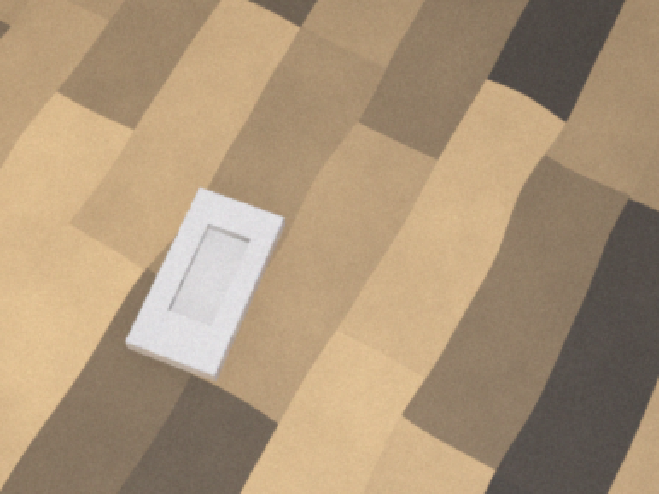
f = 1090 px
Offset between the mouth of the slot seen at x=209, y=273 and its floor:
6 millimetres
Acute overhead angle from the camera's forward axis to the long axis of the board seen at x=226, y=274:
18°
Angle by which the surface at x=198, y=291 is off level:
0°
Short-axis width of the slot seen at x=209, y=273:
20 millimetres
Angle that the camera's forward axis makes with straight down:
24°
